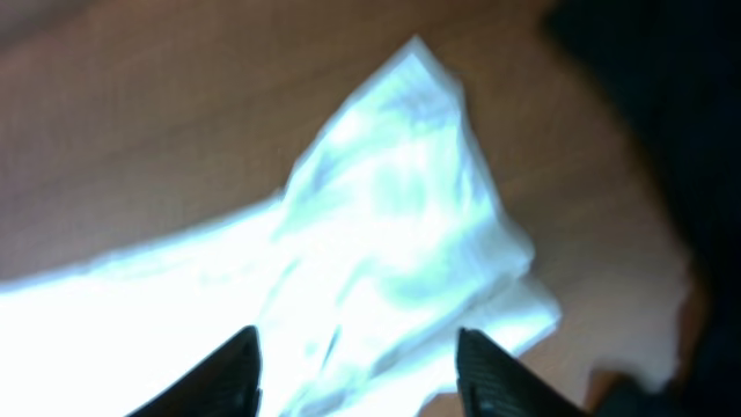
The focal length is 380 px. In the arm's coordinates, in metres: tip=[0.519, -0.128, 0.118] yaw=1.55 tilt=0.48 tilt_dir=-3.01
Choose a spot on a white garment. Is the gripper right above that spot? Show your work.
White garment: at (376, 260)
Where the gripper would land: (383, 277)
Gap right in the picture ≈ -0.004 m
Gap up in the picture ≈ 0.010 m
Picture right, in the arm's axes = (cos(yaw), sin(yaw)) = (cos(1.55), sin(1.55)) = (0.021, 1.000)
Picture up, in the arm's axes = (-sin(yaw), cos(yaw)) = (-1.000, 0.021)
Move = gap right × picture right + gap up × picture up = -0.004 × (0.021, 1.000) + 0.010 × (-1.000, 0.021) = (-0.010, -0.004) m
Target = tip + move = (0.519, -0.128) + (-0.010, -0.004) = (0.509, -0.132) m
Length of the move = √((-0.010)² + (-0.004)²) = 0.011 m
Lined up (within 0.02 m)? 0.011 < 0.02, so yes
